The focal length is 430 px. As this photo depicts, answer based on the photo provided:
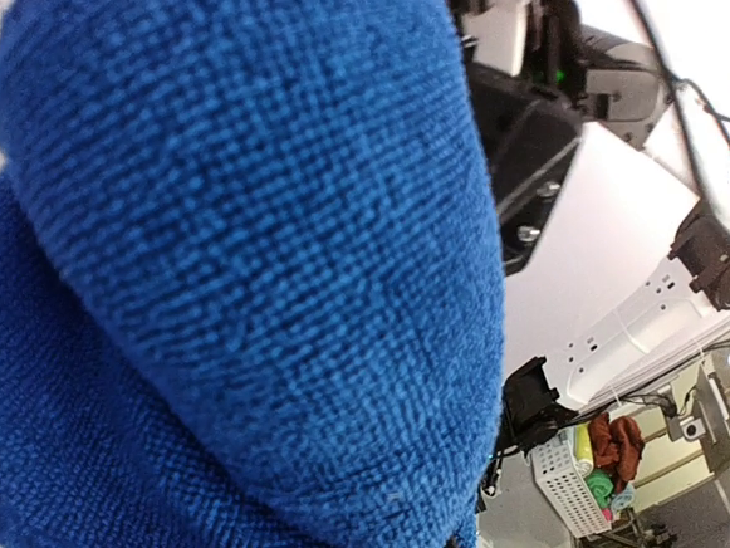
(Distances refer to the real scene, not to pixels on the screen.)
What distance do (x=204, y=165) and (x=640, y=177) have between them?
66.4cm

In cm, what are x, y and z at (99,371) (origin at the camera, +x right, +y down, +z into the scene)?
(-4.5, 1.7, 6.3)

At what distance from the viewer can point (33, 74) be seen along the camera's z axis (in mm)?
35

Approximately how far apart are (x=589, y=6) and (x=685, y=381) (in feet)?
2.224

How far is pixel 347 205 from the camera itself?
0.050 m

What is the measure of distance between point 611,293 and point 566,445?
11.41 inches

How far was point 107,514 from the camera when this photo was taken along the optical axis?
0.056 meters

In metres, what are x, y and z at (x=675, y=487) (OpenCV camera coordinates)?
(2.549, 1.759, 2.585)

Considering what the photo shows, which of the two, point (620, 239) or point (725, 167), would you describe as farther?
point (620, 239)

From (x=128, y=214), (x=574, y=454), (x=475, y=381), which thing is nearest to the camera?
(x=128, y=214)

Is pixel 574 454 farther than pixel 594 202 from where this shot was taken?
Yes

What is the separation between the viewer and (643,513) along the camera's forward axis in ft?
8.632

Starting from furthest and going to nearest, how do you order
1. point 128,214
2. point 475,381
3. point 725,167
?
1. point 725,167
2. point 475,381
3. point 128,214

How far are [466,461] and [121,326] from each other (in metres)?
0.055

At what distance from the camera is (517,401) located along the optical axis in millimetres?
450

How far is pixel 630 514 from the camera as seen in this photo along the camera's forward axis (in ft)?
8.814

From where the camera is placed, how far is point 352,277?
52 millimetres

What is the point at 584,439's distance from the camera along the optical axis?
0.697 meters

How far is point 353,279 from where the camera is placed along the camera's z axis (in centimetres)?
5.2

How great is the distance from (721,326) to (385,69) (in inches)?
32.63

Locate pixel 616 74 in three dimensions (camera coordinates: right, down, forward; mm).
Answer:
(131, -103, 180)

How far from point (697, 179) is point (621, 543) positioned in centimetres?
369.4

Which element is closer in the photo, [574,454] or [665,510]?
[574,454]
